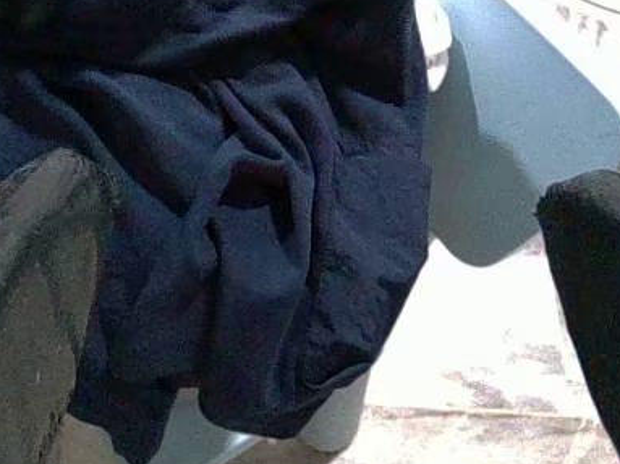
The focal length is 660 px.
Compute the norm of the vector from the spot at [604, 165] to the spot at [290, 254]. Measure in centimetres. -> 19.2
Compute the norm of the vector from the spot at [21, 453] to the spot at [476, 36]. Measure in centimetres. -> 37.7
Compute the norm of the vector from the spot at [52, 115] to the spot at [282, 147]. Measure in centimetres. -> 10.5
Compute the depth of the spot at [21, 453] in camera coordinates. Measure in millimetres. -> 73
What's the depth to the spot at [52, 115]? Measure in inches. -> 11.4
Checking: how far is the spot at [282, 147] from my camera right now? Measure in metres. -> 0.303
